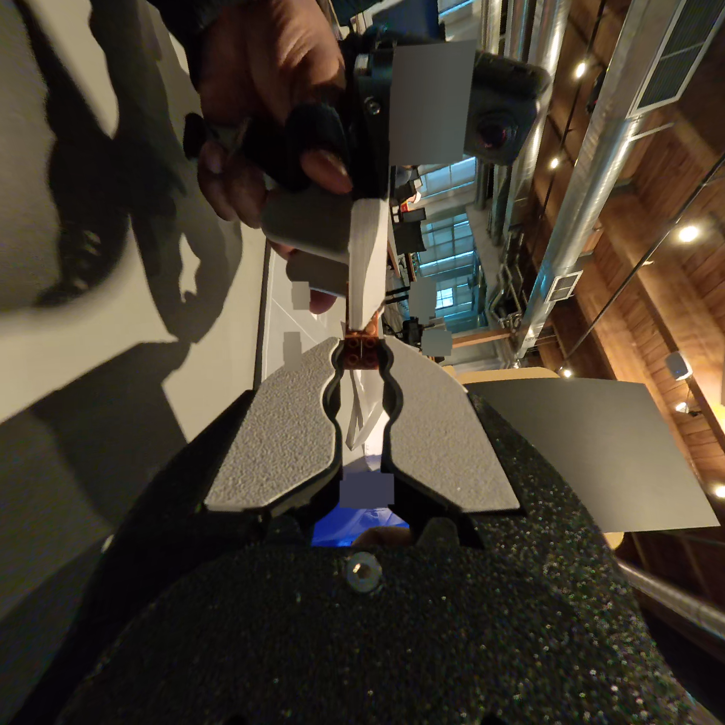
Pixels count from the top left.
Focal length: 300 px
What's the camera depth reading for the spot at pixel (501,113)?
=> 6.5 inches
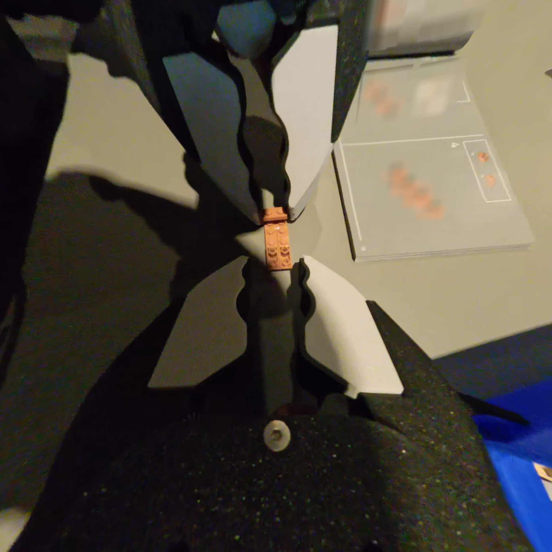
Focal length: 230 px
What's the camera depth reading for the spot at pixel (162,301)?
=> 5.9 inches
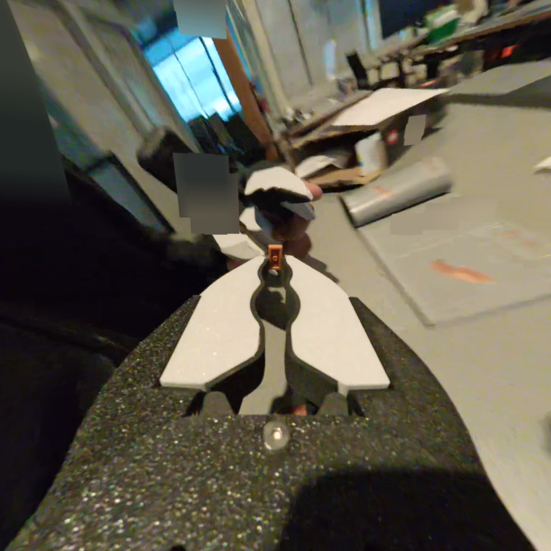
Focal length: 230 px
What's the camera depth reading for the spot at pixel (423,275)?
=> 9.0 inches
